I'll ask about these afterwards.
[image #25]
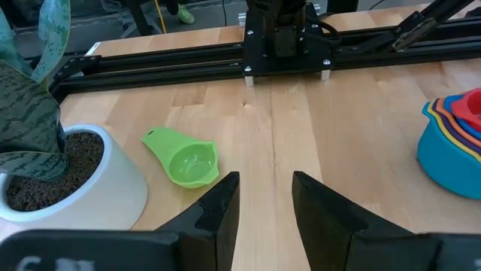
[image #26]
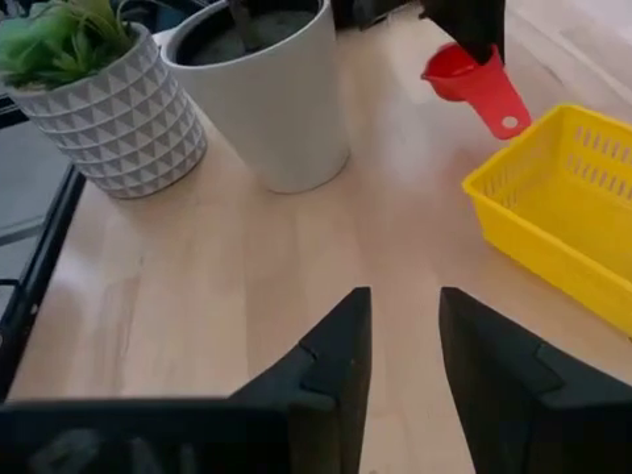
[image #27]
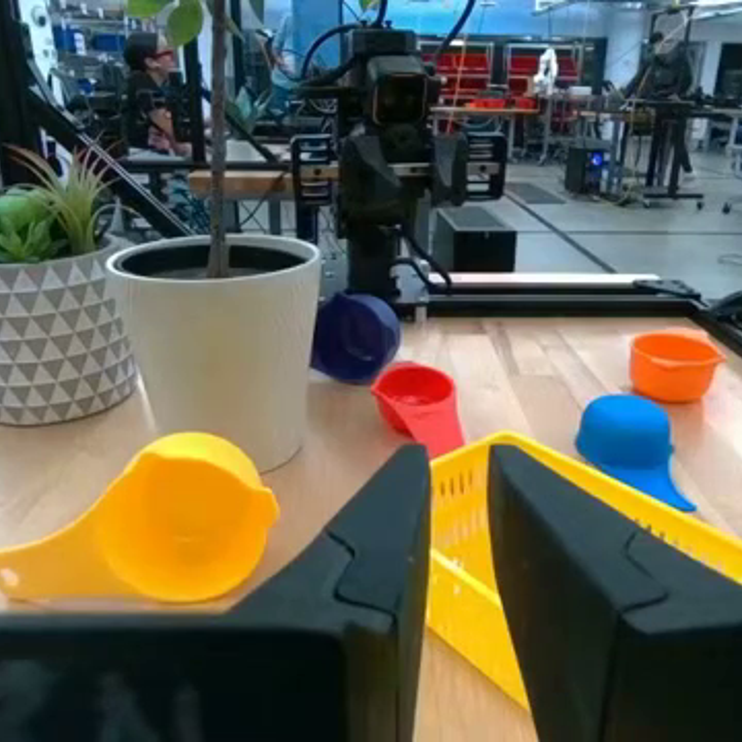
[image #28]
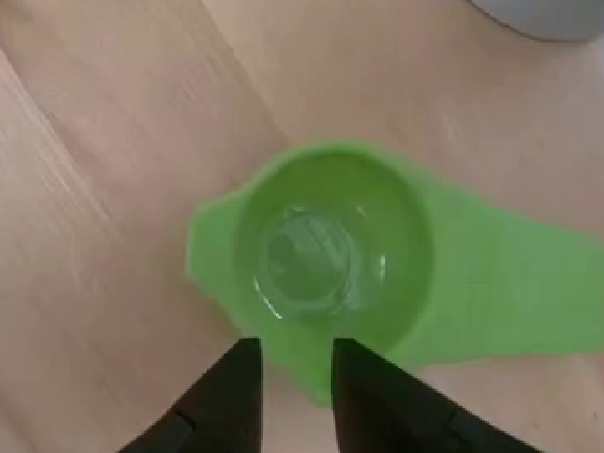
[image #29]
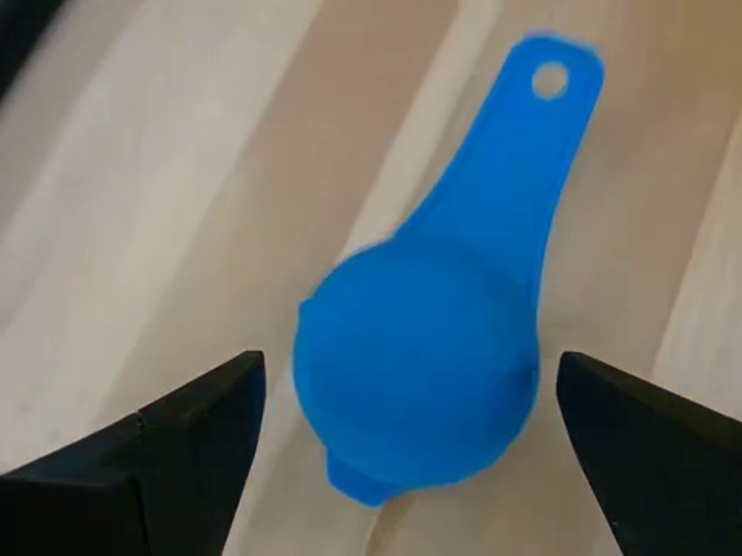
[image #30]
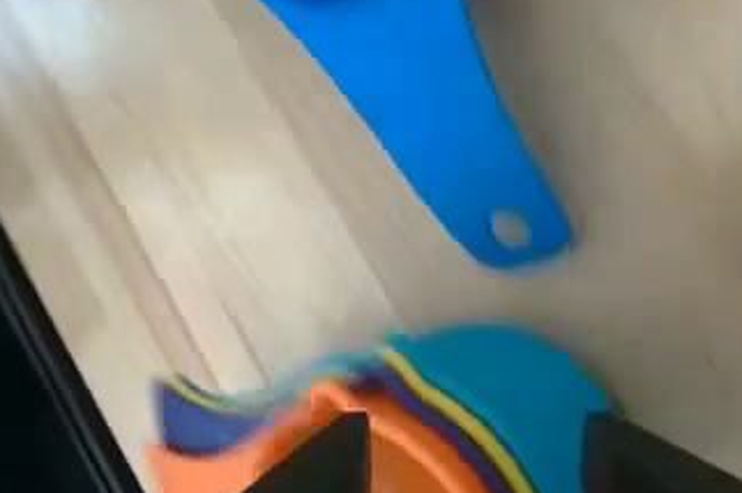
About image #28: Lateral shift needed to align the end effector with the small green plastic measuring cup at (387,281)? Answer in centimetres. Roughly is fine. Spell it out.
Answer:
two centimetres to the right
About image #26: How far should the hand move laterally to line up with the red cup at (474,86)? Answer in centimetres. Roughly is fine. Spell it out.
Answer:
seven centimetres to the right
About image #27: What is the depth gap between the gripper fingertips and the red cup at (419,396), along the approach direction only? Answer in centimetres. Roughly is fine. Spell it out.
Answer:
thirty-nine centimetres
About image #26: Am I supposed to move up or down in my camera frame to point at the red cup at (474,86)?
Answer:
up
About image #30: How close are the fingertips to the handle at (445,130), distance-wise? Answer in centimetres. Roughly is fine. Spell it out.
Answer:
nine centimetres
